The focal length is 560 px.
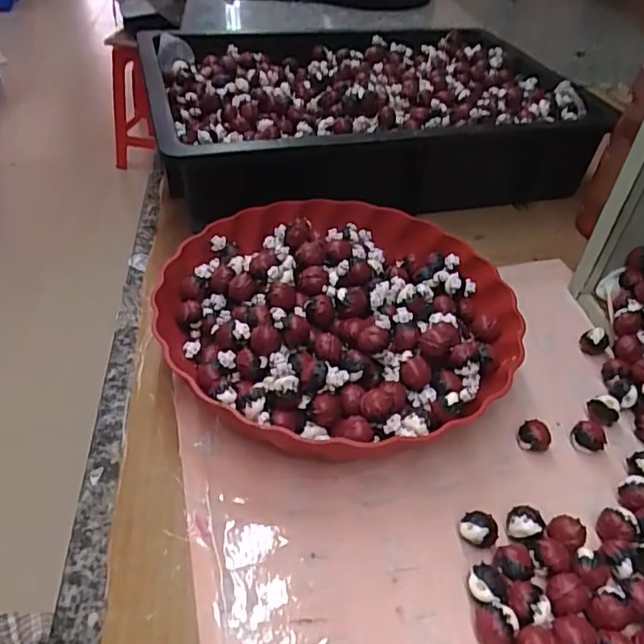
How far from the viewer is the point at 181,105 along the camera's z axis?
587 mm

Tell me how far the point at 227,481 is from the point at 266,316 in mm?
106

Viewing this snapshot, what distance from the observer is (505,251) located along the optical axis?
0.562 meters

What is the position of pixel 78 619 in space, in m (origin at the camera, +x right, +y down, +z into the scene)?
(-0.120, 0.146, 0.277)

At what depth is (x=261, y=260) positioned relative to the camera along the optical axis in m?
0.395

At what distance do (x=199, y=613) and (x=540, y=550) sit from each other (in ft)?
0.579

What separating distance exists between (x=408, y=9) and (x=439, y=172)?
1230mm

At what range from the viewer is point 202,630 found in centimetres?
26.9

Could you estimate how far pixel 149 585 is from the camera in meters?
0.284

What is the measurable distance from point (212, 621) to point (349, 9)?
4.853ft

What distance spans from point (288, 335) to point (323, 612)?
15.8cm

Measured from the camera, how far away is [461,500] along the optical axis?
13.09 inches

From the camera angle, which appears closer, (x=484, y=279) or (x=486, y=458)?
(x=486, y=458)

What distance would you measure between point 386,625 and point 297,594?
0.046m

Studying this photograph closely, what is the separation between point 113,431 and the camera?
360mm

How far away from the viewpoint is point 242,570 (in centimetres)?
29.1

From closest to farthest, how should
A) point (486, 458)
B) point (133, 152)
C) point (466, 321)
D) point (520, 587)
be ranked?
point (520, 587), point (486, 458), point (466, 321), point (133, 152)

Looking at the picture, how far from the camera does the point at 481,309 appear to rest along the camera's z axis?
421 mm

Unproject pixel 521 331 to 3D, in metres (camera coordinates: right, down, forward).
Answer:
(0.135, 0.006, 0.381)

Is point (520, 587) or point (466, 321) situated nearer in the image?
point (520, 587)

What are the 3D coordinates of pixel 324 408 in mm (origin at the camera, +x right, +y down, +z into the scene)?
(2, 51, 332)

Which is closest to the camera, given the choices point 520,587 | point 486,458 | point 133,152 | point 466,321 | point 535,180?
point 520,587

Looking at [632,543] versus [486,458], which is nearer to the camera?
[632,543]
